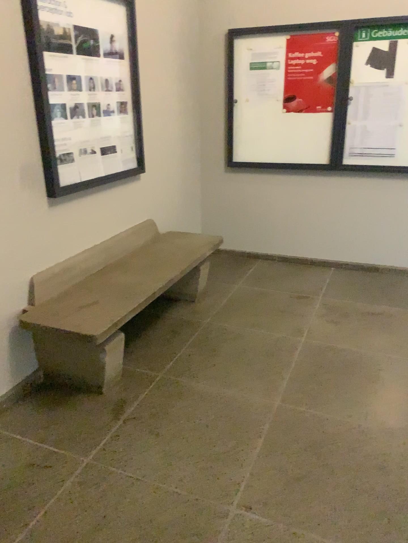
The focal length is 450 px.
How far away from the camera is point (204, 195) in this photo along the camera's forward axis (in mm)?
4367

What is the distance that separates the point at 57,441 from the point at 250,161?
290 cm

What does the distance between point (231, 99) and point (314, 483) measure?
319cm

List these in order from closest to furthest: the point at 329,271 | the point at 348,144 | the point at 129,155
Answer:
the point at 129,155 < the point at 348,144 < the point at 329,271

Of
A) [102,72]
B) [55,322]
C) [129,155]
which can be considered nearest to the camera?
[55,322]

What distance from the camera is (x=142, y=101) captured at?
324 centimetres

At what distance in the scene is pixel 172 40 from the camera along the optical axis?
139 inches

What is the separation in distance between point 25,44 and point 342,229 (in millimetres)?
2850

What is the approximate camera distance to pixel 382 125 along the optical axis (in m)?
3.57

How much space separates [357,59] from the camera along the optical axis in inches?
138

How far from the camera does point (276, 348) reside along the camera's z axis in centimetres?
283

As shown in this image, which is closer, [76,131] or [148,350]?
[76,131]

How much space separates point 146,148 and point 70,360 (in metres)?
1.71

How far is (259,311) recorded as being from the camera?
3307mm

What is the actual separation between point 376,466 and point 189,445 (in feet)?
2.66

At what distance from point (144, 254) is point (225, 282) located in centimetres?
90

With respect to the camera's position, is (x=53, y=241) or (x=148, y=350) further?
(x=148, y=350)

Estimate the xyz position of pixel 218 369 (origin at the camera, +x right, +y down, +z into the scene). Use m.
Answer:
(0.09, 0.60, 2.63)

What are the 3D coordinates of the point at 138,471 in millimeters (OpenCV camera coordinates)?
(-276, 873, 1911)

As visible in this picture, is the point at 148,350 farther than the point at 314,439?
Yes

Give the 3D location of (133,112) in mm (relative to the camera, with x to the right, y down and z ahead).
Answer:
(-481, -1065, 3129)

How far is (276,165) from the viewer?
158 inches

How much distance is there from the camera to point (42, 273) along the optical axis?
2.50 meters
